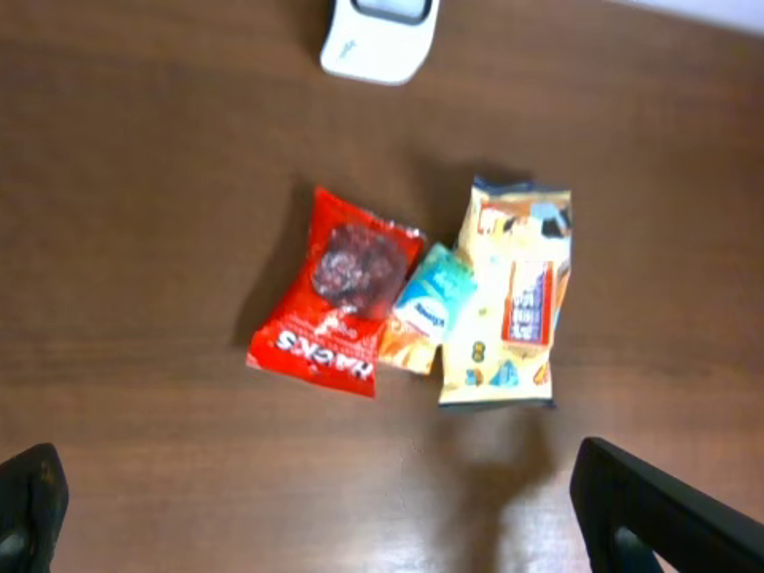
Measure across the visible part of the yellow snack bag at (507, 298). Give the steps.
Actual span ≈ 20.4 cm
Opposite edges: (493, 401), (524, 184)
Span in the image = √((524 - 493)² + (401 - 184)²) = 219 px
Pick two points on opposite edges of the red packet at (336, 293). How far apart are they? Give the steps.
Actual span ≈ 15.7 cm
Opposite edges: (308, 380), (364, 211)
Span in the image = √((364 - 308)² + (380 - 211)²) = 178 px
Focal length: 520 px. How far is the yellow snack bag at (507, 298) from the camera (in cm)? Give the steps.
Depth = focal length × actual span / span in the image = 520 × 20.4 / 219 = 48.4 cm
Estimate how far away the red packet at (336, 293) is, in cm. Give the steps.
Depth = focal length × actual span / span in the image = 520 × 15.7 / 178 = 45.9 cm
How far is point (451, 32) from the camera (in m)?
0.526
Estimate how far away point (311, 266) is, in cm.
44.6
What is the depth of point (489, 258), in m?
0.475
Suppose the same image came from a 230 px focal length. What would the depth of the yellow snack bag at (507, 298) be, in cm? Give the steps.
Depth = focal length × actual span / span in the image = 230 × 20.4 / 219 = 21.4 cm
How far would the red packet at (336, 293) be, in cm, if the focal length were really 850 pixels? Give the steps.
Depth = focal length × actual span / span in the image = 850 × 15.7 / 178 = 75.0 cm
